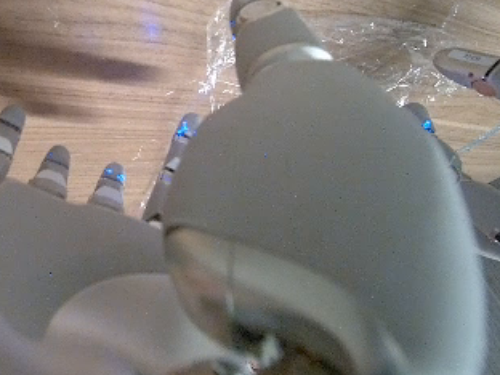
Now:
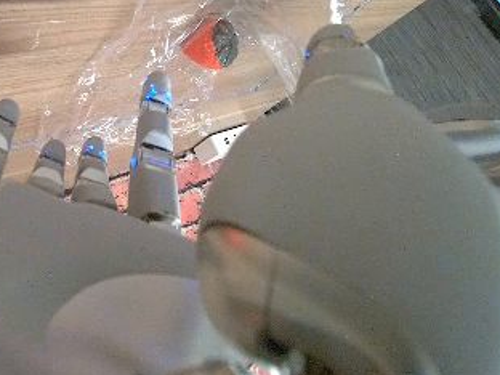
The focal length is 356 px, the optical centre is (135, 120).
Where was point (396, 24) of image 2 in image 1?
out of view
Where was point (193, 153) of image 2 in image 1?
hidden
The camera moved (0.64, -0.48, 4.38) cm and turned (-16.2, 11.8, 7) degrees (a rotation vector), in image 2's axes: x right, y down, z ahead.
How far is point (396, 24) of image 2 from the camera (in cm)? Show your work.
Match in image 1: out of view, so can't triangulate
Depth by eye ≈ 155.3 cm
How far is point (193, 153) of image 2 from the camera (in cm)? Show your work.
Match in image 1: hidden, so can't triangulate
Depth by eye ≈ 85.5 cm
